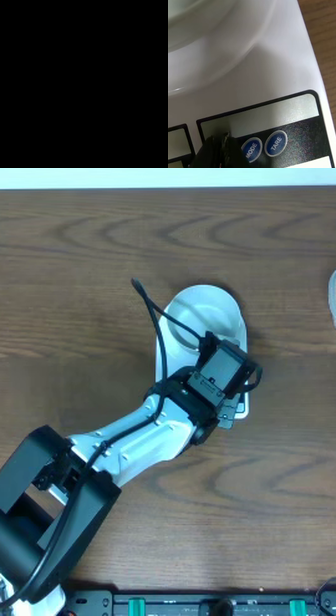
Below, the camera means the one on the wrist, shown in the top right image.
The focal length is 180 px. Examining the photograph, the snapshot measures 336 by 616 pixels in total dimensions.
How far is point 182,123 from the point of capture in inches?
3.56

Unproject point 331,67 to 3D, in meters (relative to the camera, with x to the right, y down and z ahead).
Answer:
(0.052, -0.011, 0.128)

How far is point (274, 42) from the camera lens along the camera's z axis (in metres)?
0.101

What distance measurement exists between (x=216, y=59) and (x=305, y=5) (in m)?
0.078

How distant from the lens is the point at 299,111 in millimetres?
102

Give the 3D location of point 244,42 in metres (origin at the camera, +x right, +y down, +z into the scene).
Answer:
(-0.004, -0.023, 0.097)

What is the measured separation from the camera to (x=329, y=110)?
10.5 centimetres

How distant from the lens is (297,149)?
0.336 feet

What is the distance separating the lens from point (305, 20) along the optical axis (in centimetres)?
12.8

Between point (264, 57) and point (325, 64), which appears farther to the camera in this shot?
point (325, 64)

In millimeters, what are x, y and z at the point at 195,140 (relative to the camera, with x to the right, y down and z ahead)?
(-31, 31, 92)

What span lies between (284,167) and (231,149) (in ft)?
0.134

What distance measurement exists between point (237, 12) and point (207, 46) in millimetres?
25

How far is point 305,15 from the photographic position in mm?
128

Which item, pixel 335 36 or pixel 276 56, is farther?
pixel 335 36

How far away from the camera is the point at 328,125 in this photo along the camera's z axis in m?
0.105

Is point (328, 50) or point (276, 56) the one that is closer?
point (276, 56)

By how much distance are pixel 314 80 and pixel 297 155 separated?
43 mm

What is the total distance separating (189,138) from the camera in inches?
3.60

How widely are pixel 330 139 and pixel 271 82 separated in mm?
46

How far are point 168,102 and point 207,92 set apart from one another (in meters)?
0.022
